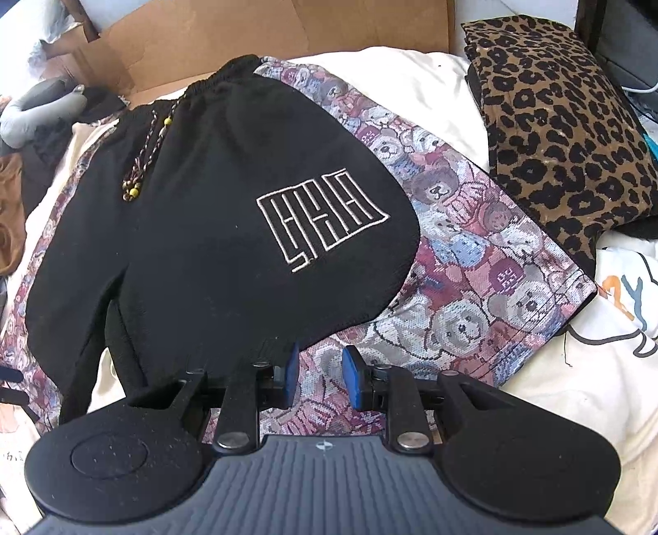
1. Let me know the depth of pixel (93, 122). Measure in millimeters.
493
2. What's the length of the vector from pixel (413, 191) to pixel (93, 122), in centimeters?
73.5
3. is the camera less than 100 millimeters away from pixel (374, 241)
nope
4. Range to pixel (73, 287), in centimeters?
28.3
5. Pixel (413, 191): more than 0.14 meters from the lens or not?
yep
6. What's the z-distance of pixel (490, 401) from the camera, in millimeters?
68
